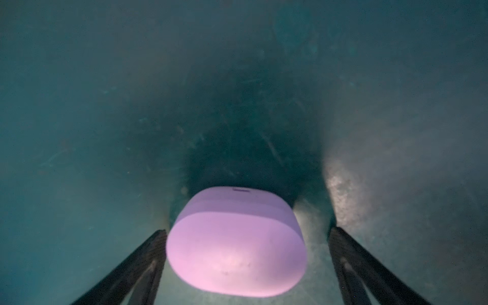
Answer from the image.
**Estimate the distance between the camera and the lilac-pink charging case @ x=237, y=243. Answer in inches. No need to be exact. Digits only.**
3

